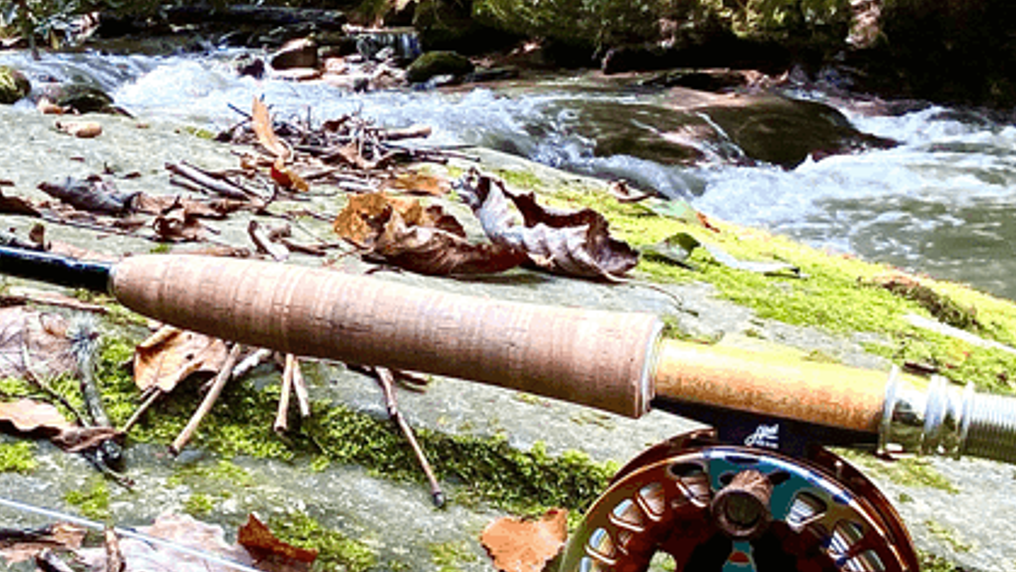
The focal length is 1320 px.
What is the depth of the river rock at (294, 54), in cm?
286.5
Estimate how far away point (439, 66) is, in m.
2.802
